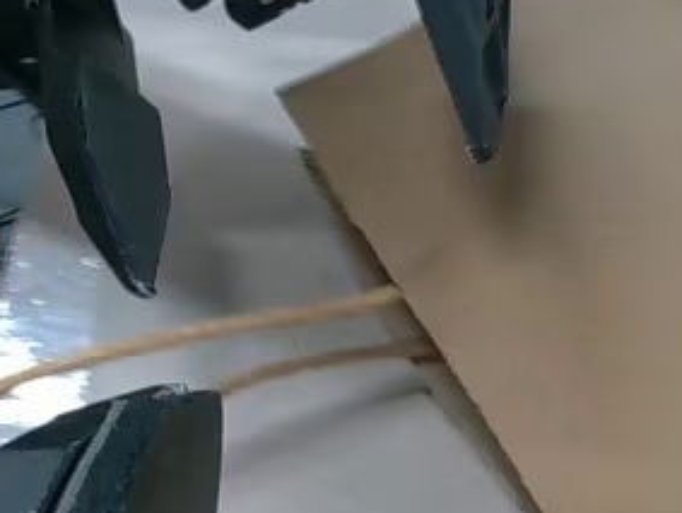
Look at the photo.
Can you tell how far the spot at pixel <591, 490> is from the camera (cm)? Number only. 14.7
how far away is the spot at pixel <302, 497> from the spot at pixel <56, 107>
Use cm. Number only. 9.4
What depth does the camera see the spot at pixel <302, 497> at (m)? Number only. 0.180
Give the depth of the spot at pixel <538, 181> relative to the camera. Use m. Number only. 0.185
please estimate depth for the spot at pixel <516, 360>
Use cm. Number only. 16.6
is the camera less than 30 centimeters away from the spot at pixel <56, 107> Yes
